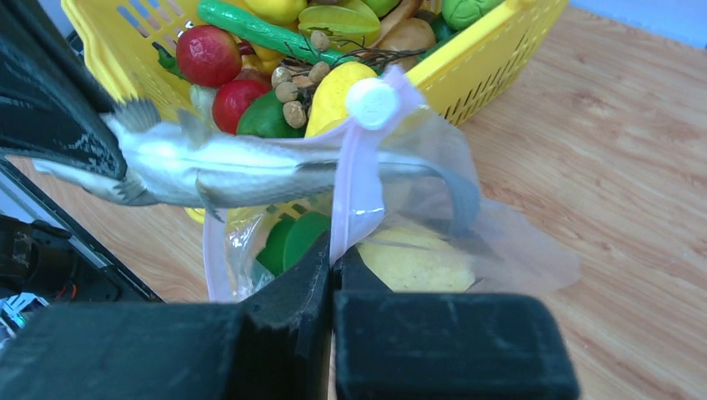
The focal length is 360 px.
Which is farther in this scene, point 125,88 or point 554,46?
point 554,46

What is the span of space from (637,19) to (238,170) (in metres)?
0.671

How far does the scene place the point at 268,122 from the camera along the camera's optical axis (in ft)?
1.214

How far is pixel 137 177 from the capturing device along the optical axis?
0.160m

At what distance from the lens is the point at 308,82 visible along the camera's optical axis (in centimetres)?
37.3

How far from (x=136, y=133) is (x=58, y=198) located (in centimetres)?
54.9

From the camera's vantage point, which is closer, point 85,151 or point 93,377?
point 93,377

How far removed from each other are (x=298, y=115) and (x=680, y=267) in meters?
0.465

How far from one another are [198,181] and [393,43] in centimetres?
34.4

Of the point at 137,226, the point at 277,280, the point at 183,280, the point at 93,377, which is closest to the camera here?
the point at 93,377

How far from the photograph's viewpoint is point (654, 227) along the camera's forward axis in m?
0.426

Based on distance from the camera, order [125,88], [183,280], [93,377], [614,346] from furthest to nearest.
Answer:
[183,280] > [614,346] > [125,88] > [93,377]

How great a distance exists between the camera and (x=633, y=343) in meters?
0.387

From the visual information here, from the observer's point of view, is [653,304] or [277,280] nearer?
[277,280]

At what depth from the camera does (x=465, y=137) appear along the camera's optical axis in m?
0.500

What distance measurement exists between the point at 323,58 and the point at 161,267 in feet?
1.171

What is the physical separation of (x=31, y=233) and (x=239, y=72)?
321mm

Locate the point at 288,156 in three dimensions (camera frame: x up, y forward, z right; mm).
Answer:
(16, 134, -23)

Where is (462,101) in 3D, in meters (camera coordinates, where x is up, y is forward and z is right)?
(0.111, 0.408, 0.128)

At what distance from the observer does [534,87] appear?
1.685 feet

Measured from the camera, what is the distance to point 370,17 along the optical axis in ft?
1.352

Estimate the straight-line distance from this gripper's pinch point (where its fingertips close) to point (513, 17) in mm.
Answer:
246

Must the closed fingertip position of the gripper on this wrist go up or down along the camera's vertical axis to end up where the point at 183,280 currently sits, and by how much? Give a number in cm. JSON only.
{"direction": "down", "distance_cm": 9.4}

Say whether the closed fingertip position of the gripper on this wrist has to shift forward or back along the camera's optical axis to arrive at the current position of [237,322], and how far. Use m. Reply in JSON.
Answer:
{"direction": "back", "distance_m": 0.111}

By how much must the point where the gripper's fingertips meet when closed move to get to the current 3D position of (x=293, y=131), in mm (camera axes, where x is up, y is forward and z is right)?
(89, 230, -53)

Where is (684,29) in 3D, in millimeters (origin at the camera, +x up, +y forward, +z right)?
(247, 521, 491)

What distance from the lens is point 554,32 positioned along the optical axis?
542mm
